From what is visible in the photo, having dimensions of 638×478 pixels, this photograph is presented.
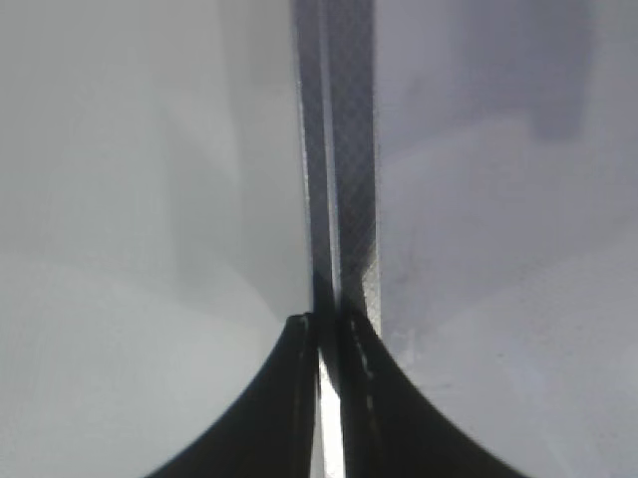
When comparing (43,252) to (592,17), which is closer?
(592,17)

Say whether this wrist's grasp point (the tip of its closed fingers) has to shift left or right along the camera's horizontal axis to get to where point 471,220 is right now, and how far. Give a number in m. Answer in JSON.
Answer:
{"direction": "right", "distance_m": 0.031}

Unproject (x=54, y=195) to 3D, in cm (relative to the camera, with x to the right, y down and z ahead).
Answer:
(-6.1, -0.6, 11.4)

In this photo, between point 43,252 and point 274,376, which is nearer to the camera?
point 274,376

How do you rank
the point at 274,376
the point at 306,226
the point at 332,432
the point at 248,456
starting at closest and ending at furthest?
the point at 248,456
the point at 274,376
the point at 306,226
the point at 332,432

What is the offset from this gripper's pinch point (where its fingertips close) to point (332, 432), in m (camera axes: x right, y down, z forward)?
(0.001, 0.023, 0.017)

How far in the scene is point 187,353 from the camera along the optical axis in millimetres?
130

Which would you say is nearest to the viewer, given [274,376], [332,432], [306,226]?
[274,376]

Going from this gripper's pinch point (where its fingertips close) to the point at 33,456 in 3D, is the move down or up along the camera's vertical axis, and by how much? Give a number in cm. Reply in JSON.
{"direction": "down", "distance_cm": 3.1}

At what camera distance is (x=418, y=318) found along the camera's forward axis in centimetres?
12.0

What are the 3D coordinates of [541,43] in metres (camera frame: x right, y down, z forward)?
(0.044, -0.035, 0.097)

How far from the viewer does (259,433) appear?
0.231ft

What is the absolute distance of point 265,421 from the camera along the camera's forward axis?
7.4 cm

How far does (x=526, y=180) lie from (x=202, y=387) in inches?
3.82

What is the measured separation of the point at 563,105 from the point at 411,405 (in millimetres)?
68

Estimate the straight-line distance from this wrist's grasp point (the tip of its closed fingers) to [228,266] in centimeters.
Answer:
3.5

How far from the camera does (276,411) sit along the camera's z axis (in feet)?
0.25

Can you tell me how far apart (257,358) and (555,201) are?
0.08 metres

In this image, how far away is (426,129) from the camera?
0.339 ft

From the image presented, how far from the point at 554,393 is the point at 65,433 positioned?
0.435ft

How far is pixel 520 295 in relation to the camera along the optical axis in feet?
0.38

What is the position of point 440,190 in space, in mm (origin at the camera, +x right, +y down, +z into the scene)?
(27, -7, 108)

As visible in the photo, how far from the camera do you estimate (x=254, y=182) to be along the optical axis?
0.11 metres

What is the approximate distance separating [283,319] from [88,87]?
2.77 inches

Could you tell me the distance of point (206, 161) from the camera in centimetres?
11.2

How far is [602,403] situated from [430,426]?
0.08m

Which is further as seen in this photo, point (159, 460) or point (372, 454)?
point (159, 460)
